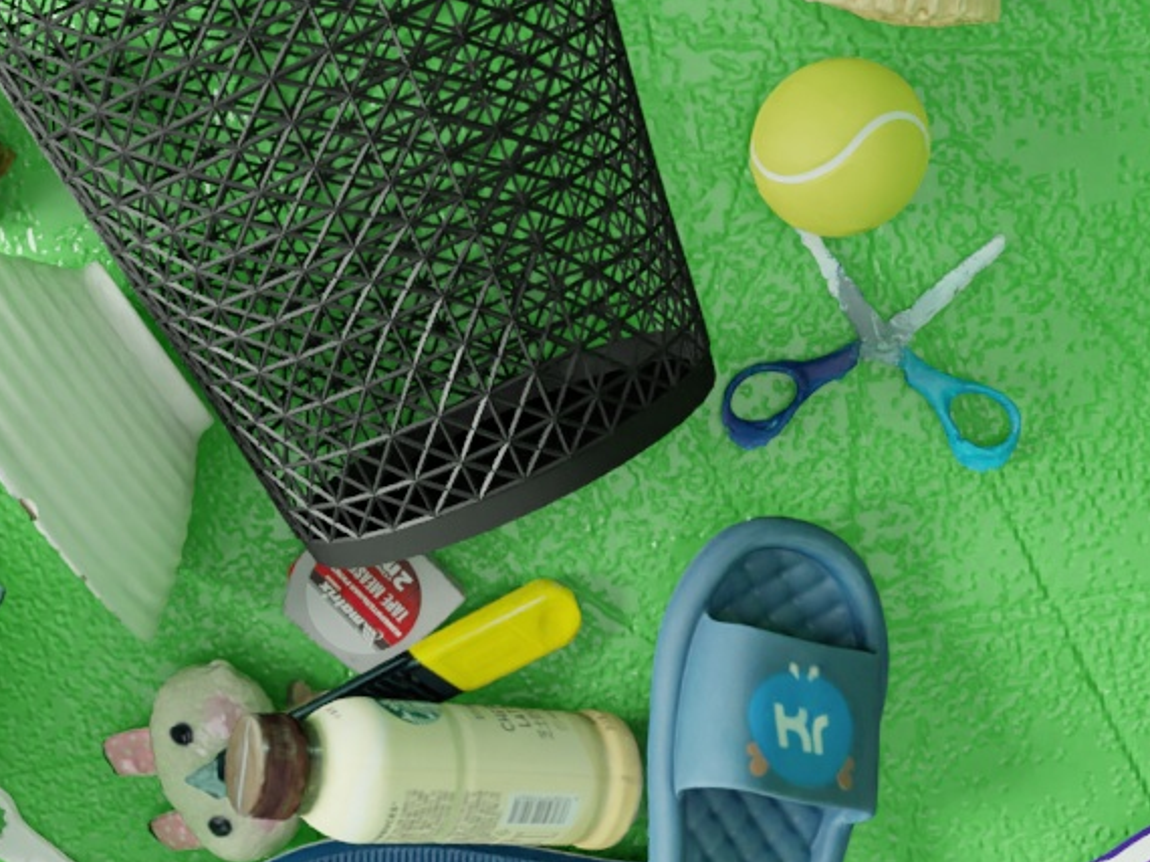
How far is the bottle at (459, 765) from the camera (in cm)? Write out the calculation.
Edges: (225, 767), (643, 780)
Real size ~ 16.3 cm
Apparent size = sqrt((643 - 225)**2 + (780 - 767)**2) = 418 px
Focal length ~ 1850 px
Distance from the camera = focal length * real size / apparent size = 1850 * 16.3 / 418 = 72.1 cm
